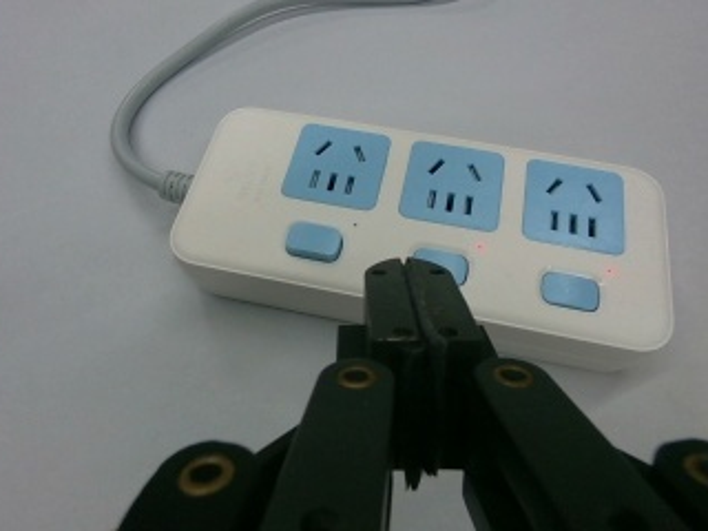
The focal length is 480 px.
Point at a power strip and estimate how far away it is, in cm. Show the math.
Position in the image: (324, 195)
Opposite edges: (187, 195), (669, 278)
Size in pixels = sqrt((669 - 187)^2 + (278 - 195)^2) = 489 px
Real size ≈ 16.4 cm
Distance from the camera = focal length * real size / size in pixels = 480 * 16.4 / 489 = 16.1 cm
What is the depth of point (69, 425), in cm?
16.2
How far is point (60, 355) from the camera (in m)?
0.173
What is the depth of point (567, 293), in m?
0.151
